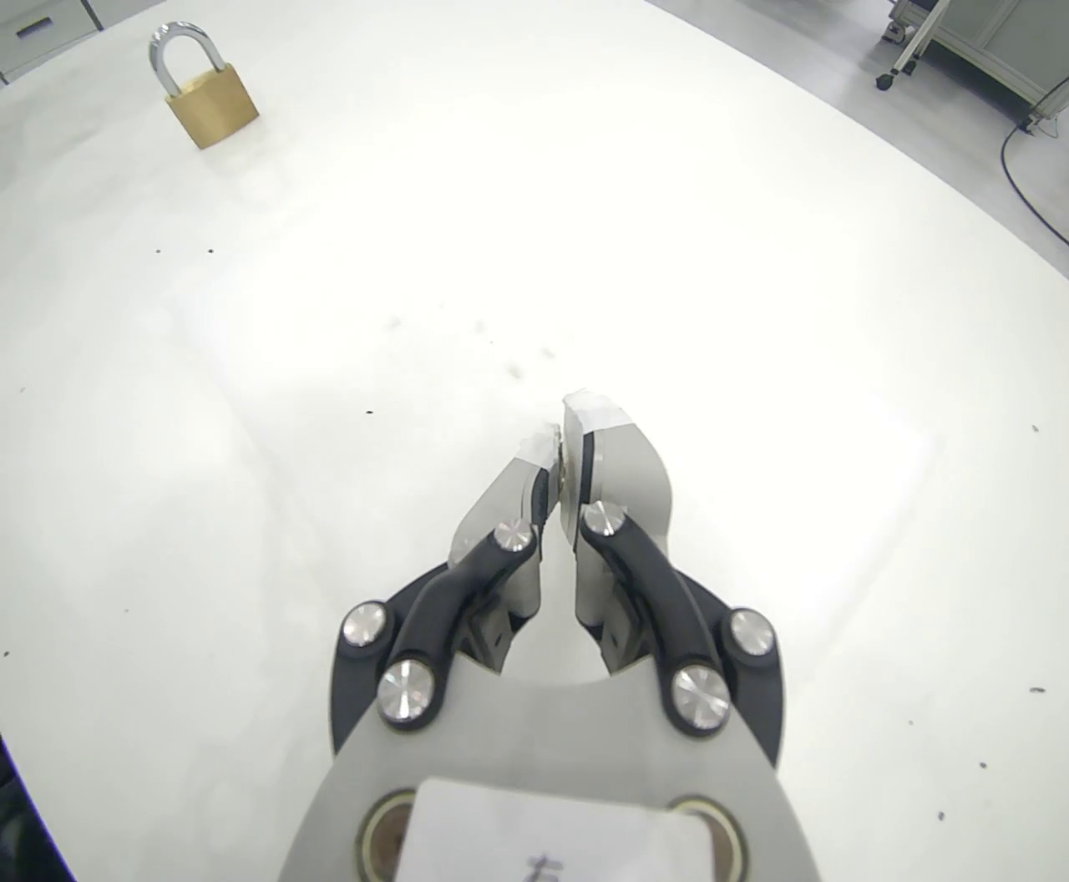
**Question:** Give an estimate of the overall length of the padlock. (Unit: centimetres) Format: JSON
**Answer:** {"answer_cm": 6.5}

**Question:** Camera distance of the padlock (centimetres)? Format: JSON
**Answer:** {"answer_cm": 22.5}

